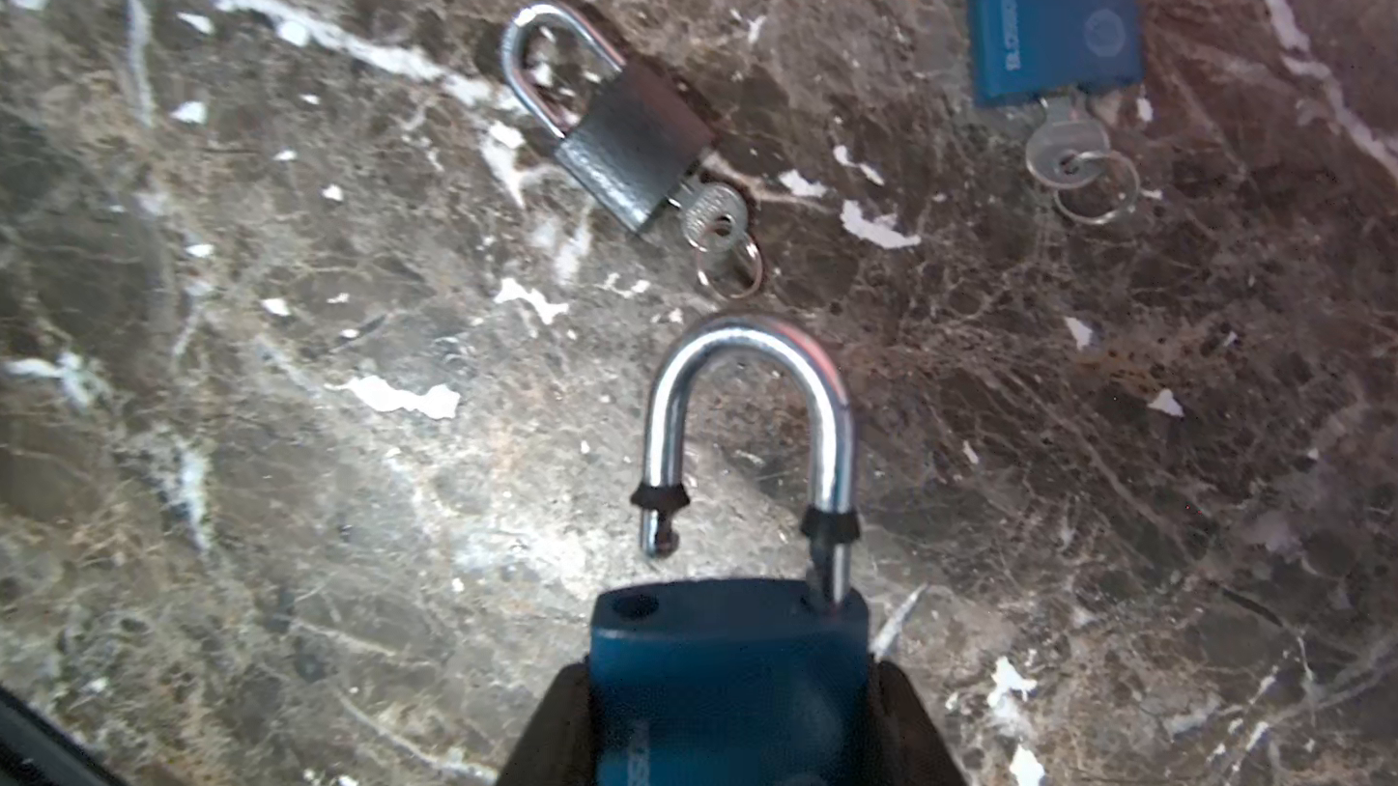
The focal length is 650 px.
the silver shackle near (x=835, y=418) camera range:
85 mm.
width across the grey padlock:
27 mm.
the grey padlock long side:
61 mm.
